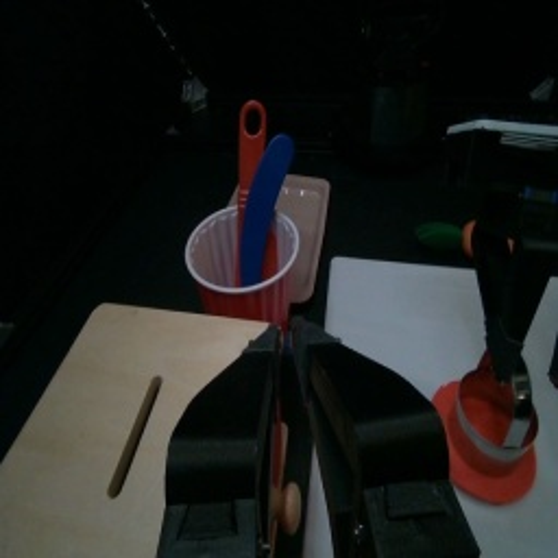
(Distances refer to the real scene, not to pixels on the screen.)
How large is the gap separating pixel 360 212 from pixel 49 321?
411 millimetres

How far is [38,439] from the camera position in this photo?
190mm

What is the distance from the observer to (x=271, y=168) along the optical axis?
292 mm

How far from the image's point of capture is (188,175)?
0.578m

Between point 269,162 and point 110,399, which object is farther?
point 269,162

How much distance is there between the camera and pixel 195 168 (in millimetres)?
590

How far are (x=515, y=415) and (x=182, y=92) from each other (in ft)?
2.269

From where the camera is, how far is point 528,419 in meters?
0.217

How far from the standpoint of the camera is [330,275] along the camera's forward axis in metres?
0.402

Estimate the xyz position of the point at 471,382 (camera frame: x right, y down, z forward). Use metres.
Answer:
(0.145, 0.058, 0.253)

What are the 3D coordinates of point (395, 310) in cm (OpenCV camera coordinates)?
(12.5, 2.5, 36.5)

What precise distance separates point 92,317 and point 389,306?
0.283 m

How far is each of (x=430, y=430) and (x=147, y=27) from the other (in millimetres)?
665

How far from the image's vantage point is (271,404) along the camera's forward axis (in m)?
0.104

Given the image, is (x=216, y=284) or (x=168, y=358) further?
(x=216, y=284)

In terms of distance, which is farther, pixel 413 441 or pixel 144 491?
pixel 144 491

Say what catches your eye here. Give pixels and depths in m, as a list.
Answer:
- blue knife [267,197]: 0.296 m
- red knife [249,142]: 0.300 m

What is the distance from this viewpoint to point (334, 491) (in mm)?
103
